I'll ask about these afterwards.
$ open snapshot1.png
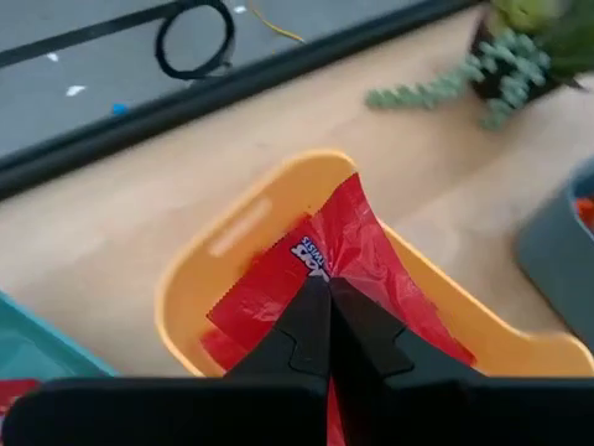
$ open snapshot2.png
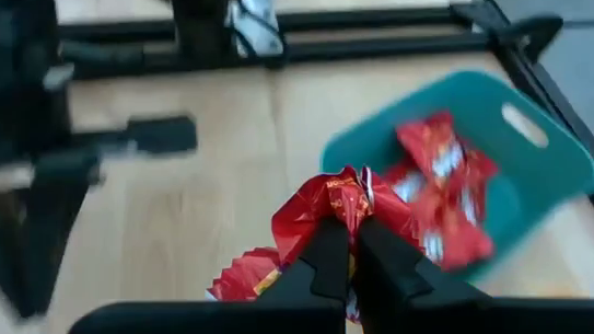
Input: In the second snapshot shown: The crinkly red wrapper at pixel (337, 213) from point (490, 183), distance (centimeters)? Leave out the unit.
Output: 30.1
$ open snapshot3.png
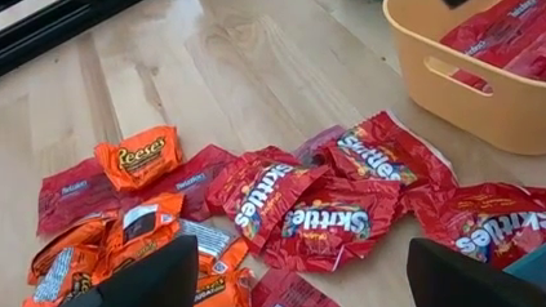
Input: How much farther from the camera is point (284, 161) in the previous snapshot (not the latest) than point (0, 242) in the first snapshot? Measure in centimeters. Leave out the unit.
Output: 8.5
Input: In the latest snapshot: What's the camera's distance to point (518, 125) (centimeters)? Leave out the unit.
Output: 24.7
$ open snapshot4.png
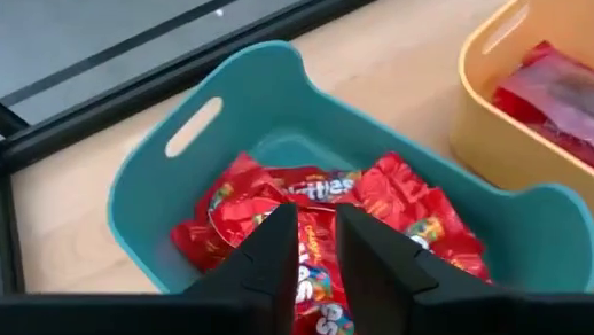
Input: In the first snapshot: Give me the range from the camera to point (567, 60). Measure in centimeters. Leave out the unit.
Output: 31.4
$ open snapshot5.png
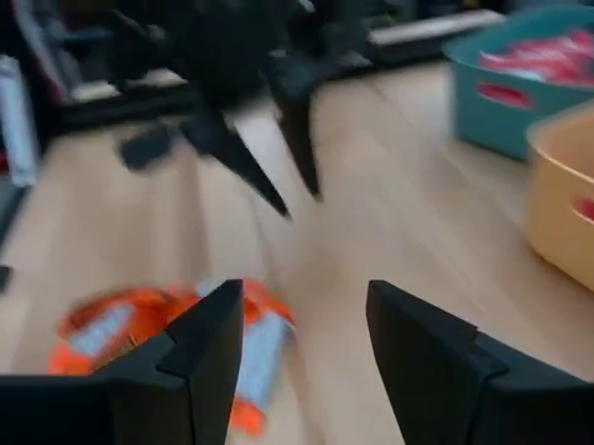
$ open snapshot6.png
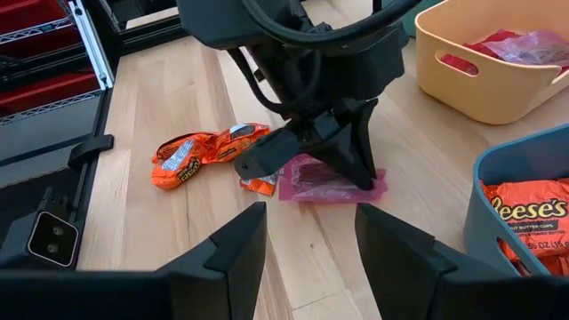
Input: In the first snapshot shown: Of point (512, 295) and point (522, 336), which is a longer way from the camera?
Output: point (512, 295)
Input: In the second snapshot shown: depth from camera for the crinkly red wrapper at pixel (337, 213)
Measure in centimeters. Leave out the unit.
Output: 10.1
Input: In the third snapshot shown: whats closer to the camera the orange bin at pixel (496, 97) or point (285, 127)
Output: orange bin at pixel (496, 97)
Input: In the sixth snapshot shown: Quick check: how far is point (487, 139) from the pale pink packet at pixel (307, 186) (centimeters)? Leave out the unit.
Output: 18.8
